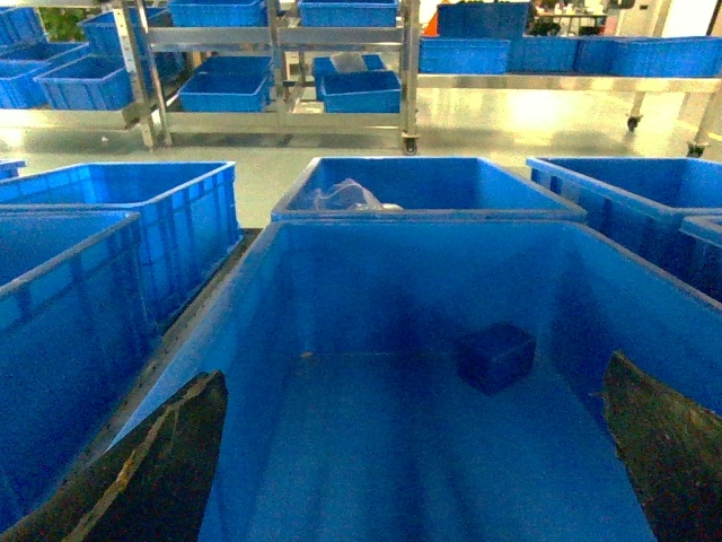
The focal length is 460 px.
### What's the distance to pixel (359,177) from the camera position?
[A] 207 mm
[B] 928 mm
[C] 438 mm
B

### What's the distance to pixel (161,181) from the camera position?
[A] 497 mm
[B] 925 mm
B

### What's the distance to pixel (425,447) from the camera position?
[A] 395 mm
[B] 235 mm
A

